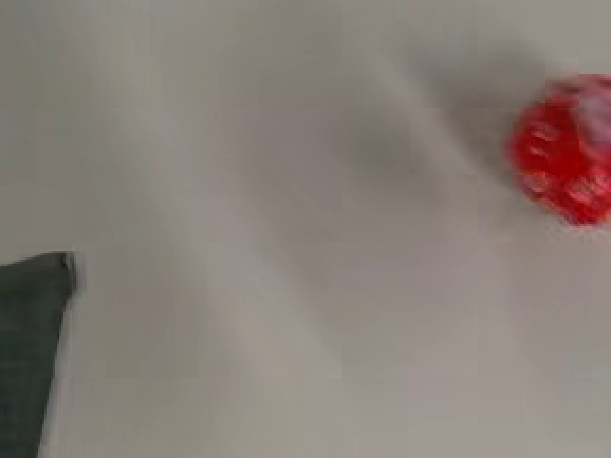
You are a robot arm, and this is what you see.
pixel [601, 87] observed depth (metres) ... 0.155
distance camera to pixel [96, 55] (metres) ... 0.171
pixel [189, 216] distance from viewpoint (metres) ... 0.158
